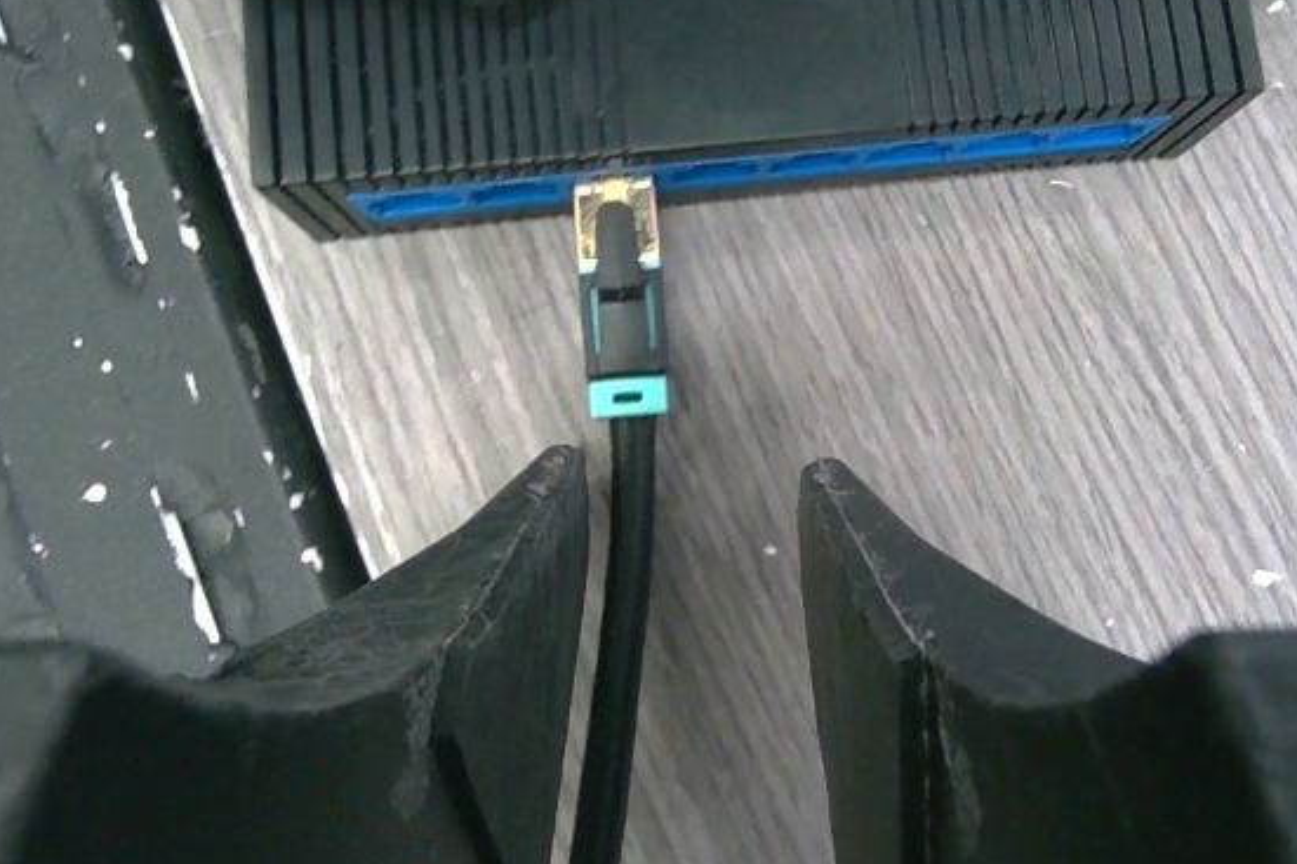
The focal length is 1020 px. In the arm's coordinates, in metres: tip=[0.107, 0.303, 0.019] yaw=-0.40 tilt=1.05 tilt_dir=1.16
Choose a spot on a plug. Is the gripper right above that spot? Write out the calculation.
Plug: pixel (622, 286)
Going straight down, the gripper lands at: (688, 482)
Error right in the image ≈ -0.010 m
Error up in the image ≈ 0.025 m
Image right, in the arm's axes = (cos(yaw), sin(yaw)) = (cos(-0.40), sin(-0.40)) = (0.921, -0.389)
Image up, in the arm's axes = (-sin(yaw), cos(yaw)) = (0.389, 0.921)
Move = error right × image right + error up × image up = -0.010 × (0.921, -0.389) + 0.025 × (0.389, 0.921) = (0.001, 0.027) m
New position = tip + move = (0.107, 0.303) + (0.001, 0.027) = (0.108, 0.330) m
Length of the move = √(0.001² + 0.027²) = 0.027 m
Lined up (within 0.02 m)? 0.027 ≥ 0.02, so no
